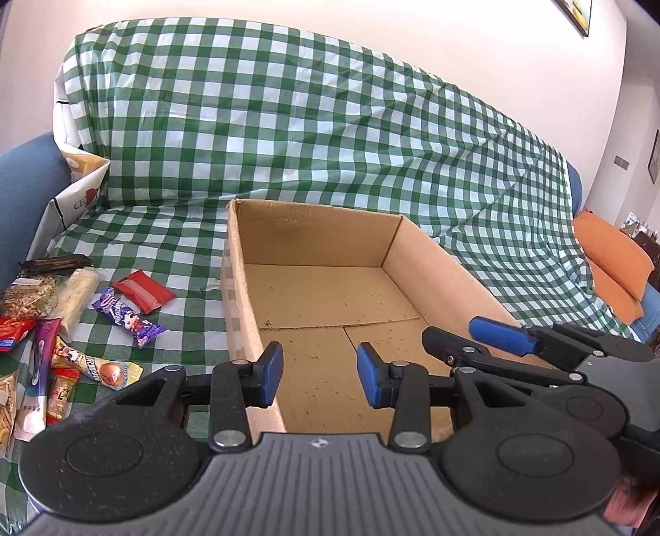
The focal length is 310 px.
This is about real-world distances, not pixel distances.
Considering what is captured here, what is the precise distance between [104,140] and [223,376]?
0.600m

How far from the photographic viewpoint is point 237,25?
477 millimetres

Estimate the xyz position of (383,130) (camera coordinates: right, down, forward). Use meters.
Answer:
(0.147, -0.343, 0.660)

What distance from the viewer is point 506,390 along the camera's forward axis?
0.076 m

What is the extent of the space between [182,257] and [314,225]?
0.719ft

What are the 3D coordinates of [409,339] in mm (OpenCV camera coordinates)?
(120, 89, 403)

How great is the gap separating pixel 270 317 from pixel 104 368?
20.8cm

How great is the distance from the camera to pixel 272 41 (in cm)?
51.0

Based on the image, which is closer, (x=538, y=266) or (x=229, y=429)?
(x=229, y=429)

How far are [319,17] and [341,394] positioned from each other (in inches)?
32.48

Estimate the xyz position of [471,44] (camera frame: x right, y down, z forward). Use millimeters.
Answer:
(484, -747, 693)

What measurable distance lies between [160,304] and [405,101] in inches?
27.20

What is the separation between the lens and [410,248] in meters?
0.478

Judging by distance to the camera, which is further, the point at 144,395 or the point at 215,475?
the point at 144,395

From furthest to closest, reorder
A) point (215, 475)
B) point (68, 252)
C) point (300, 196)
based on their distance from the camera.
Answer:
point (300, 196) > point (68, 252) > point (215, 475)

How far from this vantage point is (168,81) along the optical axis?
457 mm

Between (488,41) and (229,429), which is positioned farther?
(488,41)

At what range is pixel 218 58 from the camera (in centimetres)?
48.9

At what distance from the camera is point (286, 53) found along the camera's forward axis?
0.529 meters

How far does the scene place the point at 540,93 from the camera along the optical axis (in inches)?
33.33

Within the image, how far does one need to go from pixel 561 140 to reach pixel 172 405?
1622 millimetres

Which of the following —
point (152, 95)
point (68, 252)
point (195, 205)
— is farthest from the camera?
point (195, 205)

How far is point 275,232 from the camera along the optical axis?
437 millimetres
